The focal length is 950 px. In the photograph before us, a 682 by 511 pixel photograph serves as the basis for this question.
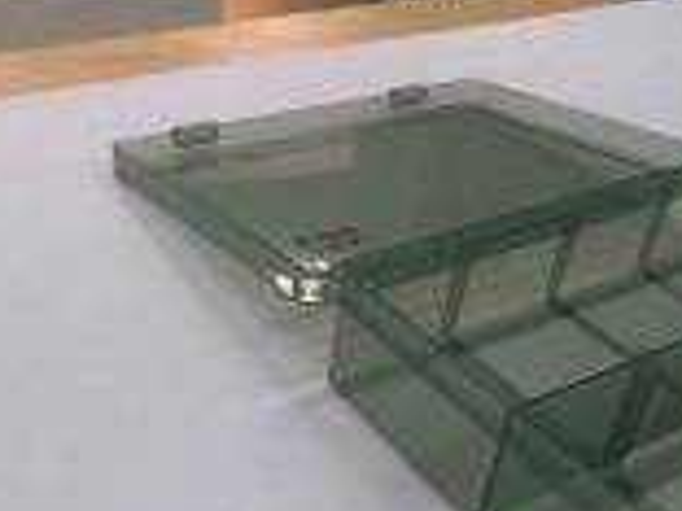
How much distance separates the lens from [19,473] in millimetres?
240

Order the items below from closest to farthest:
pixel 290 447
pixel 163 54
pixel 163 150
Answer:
pixel 290 447
pixel 163 150
pixel 163 54

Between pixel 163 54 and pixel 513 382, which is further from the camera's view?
pixel 163 54

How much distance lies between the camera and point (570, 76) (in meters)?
0.535

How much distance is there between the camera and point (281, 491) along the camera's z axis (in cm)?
25.1

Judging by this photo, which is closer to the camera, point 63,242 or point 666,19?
point 63,242

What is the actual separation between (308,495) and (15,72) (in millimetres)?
328

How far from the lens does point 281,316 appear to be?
31.4 centimetres

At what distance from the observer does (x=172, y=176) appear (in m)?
0.371

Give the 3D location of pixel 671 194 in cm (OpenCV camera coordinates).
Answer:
(11.7, -2.3, 36.1)

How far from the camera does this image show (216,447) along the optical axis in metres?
0.259

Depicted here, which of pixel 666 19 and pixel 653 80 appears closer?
pixel 653 80

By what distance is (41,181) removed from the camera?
1.193ft

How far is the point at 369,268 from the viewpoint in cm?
27.8

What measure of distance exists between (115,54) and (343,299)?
312 millimetres

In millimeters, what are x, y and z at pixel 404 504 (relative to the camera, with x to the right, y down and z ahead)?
(15, 64, 254)

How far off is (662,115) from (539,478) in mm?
324

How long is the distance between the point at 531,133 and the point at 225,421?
0.792 feet

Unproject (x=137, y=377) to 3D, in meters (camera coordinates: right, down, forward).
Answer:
(-0.060, 0.036, 0.277)

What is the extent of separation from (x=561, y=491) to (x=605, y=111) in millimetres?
320

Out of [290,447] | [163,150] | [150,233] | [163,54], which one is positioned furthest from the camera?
[163,54]

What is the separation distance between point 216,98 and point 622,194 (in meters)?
0.199

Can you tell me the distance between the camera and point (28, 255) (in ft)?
1.052
